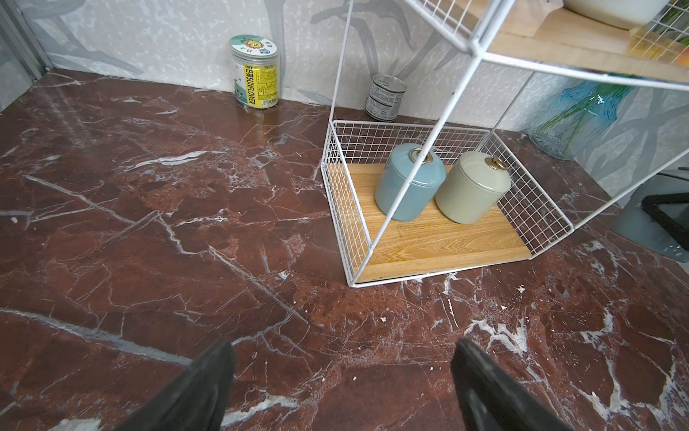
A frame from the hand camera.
What's the depth to the green-and-yellow tin near [257, 72]? -> approx. 40.6 centimeters
Depth check: which is nearer the camera, the blue-grey canister near [424, 185] or the silver can near [387, 96]? -> the blue-grey canister
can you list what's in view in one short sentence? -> there's a white wire rack with wooden shelves, two lidded canisters, a yellow-labelled tin, a smaller tin, a blue glass vase and part of a white bowl.
Let me check the distance from the green-and-yellow tin near [257, 72] to the blue-grey canister near [424, 185]. -> approx. 33.0 centimeters
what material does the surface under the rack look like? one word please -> marble
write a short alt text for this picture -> a white wire rack holding two canisters stands on a dark reddish surface with pale veins, with tins by the wall behind.
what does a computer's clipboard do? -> it temporarily holds whatever you've copied or cut so you can paste it somewhere else.
Which is closest to the camera between the surface at [619, 413] and the surface at [198, 350]? -> the surface at [198, 350]
